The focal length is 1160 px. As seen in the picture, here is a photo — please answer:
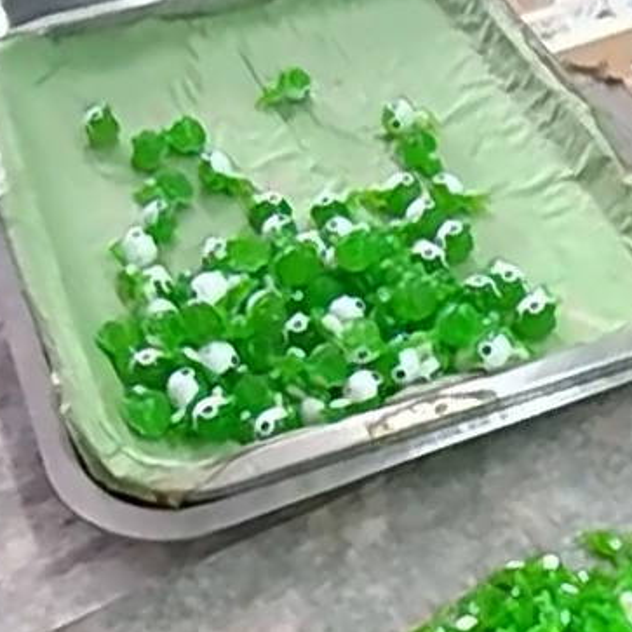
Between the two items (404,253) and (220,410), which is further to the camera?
(404,253)

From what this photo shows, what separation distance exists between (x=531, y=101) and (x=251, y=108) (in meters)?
0.130

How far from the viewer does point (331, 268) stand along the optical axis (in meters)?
0.443

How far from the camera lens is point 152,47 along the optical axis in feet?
1.887

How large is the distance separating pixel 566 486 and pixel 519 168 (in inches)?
6.32

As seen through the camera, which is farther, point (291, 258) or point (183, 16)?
point (183, 16)

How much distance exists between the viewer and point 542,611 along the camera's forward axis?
0.339 m

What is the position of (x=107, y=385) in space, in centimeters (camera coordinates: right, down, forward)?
(-7.3, 2.4, 40.8)

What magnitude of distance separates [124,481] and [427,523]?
10.1cm

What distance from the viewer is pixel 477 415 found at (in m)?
0.386

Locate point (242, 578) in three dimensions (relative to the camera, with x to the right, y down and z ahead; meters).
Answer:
(-0.024, 0.086, 0.377)

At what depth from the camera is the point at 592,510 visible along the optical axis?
38.7cm

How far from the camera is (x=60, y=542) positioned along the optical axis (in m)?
0.391

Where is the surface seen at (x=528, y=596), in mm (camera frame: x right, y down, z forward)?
(66, 87, 351)

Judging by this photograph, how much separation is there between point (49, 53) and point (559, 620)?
370 millimetres

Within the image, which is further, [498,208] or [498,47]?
[498,47]

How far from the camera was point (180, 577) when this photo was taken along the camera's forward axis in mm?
376

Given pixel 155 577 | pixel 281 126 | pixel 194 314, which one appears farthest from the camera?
pixel 281 126

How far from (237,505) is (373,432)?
5.0cm

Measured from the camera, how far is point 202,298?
43.1cm

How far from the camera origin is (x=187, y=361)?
0.414m

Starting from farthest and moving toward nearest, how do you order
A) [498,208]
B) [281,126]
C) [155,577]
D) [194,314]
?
[281,126]
[498,208]
[194,314]
[155,577]
